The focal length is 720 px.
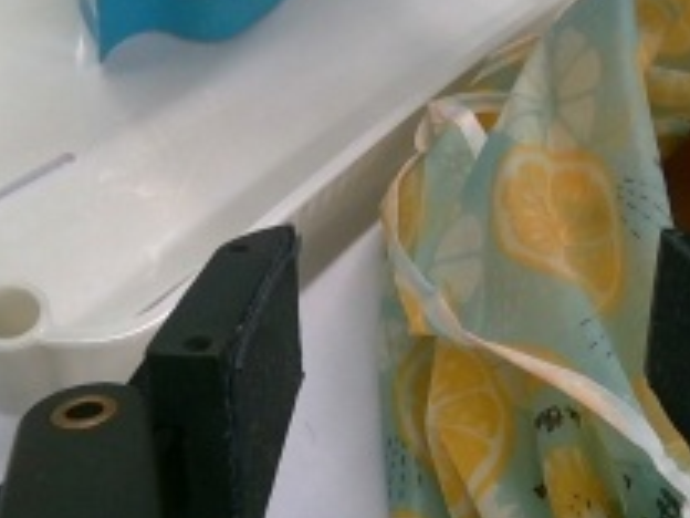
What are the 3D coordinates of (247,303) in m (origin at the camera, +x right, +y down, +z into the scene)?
(-0.011, 0.005, 0.084)

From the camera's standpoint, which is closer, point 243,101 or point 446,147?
point 446,147

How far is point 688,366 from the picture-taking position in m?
0.09

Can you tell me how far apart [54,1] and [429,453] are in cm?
20.2

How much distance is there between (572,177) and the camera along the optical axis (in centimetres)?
18.3

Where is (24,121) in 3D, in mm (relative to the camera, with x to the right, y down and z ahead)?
(-98, -42, 230)

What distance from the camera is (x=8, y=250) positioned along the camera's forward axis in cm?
20.4

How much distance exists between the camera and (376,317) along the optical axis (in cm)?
22.5

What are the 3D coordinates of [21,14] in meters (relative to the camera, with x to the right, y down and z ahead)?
(-0.109, -0.083, 0.254)

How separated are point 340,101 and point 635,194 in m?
0.14

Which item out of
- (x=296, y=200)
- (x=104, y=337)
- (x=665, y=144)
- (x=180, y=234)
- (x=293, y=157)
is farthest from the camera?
(x=665, y=144)

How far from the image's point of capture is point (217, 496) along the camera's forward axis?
0.08 meters

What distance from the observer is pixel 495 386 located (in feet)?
0.58

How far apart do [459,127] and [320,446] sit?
9.9 cm

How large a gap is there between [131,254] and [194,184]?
0.109 feet

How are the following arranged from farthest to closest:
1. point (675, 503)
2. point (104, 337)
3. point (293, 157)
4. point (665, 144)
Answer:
point (665, 144) → point (293, 157) → point (104, 337) → point (675, 503)

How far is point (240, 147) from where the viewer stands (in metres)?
0.25

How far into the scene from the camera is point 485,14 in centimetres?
33.4

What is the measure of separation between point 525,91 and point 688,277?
0.12 metres

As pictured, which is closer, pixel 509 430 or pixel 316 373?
pixel 509 430

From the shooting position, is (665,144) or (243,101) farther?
(665,144)

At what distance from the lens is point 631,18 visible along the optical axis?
0.592 feet

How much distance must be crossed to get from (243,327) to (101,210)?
6.01 inches
